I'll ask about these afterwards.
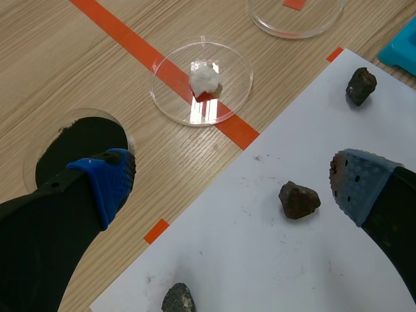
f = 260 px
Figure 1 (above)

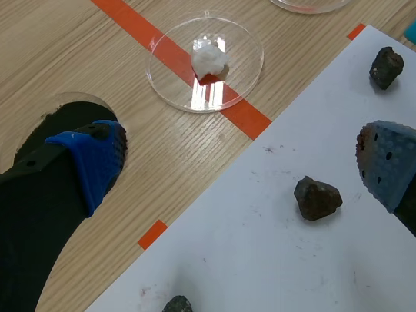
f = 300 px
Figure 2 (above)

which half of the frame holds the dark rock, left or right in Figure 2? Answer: right
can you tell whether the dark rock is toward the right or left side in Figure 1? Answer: right
